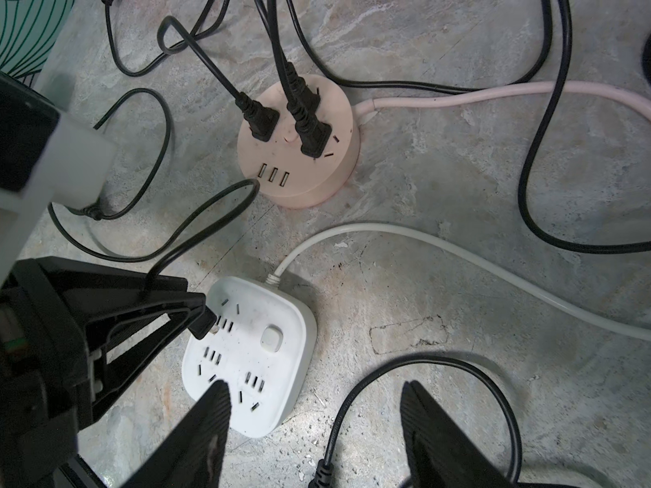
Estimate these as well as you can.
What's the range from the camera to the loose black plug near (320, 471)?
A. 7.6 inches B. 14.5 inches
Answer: A. 7.6 inches
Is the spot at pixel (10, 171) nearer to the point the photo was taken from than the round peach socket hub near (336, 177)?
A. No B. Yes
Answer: B. Yes
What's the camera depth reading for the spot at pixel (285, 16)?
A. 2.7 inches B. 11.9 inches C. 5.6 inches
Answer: B. 11.9 inches
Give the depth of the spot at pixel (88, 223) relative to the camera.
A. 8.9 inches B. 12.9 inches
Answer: B. 12.9 inches
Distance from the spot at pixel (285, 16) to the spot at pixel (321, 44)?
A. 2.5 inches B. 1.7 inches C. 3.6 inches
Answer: A. 2.5 inches
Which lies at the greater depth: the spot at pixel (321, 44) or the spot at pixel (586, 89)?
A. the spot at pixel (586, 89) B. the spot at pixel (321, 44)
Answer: B. the spot at pixel (321, 44)
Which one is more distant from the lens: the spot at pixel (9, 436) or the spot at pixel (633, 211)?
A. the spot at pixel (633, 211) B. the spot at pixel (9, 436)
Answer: A. the spot at pixel (633, 211)
